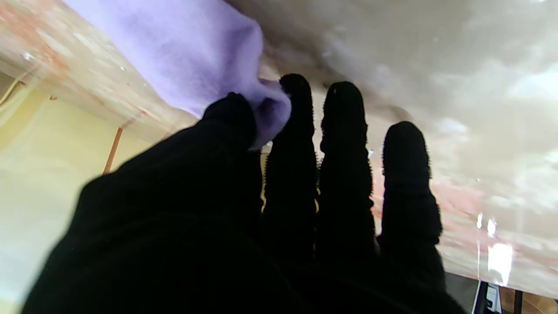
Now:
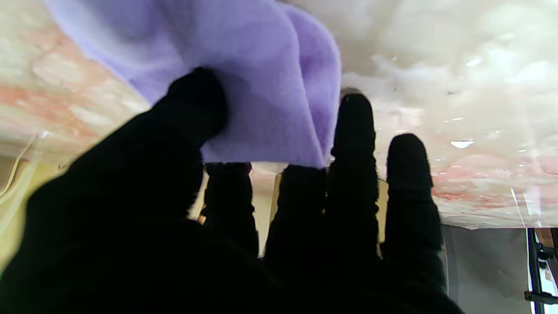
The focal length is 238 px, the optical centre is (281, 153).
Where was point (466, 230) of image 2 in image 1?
hidden
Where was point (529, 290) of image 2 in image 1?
out of view
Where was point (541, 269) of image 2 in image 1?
out of view
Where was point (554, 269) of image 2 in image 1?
out of view
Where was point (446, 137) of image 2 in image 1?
hidden
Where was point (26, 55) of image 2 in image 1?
out of view
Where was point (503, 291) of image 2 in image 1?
out of view
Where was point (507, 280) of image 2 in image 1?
out of view
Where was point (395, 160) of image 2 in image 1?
on the gripper
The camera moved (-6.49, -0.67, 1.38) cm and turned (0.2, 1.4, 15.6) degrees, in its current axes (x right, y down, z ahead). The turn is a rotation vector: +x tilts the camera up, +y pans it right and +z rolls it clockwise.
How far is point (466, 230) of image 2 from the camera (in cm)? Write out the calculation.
In image 1: hidden, so can't triangulate
Estimated depth ~ 60.8 cm
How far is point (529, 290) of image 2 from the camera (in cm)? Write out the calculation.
In image 1: out of view, so can't triangulate
Estimated depth ~ 57.3 cm
